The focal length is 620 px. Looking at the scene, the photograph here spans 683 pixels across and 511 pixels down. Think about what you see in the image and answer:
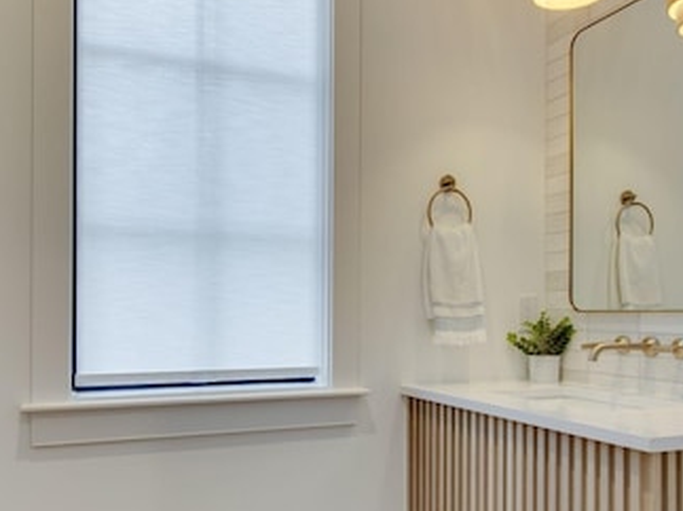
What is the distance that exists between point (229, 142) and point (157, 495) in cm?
106

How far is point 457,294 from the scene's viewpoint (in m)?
2.08

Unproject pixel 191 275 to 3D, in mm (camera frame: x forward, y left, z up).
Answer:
(1815, 448, -64)

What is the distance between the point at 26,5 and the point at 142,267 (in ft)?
2.42

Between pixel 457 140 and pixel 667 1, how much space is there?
2.29 ft

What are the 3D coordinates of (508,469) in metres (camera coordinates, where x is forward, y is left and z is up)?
(1.59, -0.44, -0.57)

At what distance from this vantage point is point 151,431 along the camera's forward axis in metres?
1.67

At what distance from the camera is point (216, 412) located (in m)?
1.75

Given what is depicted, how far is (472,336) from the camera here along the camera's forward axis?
208 cm

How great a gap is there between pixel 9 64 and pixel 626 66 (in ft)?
5.94

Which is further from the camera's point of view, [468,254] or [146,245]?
[468,254]

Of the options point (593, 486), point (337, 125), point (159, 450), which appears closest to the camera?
point (593, 486)

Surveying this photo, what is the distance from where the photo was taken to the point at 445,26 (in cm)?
223

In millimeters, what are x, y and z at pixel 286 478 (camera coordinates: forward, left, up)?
(1829, 172, -692)

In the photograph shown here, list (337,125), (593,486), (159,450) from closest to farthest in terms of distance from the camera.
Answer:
(593,486), (159,450), (337,125)

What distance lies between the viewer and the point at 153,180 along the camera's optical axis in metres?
1.79

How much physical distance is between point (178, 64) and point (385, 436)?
1.32 metres

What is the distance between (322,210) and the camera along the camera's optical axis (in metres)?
2.00

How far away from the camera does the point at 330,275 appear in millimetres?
1957

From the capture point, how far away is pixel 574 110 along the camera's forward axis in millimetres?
2246

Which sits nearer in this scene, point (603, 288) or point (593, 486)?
point (593, 486)

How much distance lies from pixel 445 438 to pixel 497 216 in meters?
0.84
